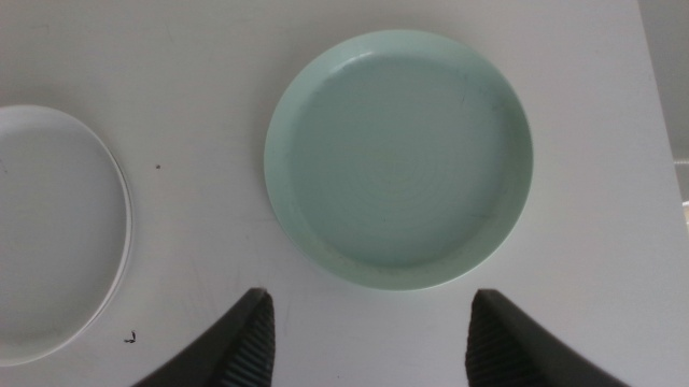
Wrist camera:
| width of the mint green bowl at (398, 156) in scene | 0.186 m |
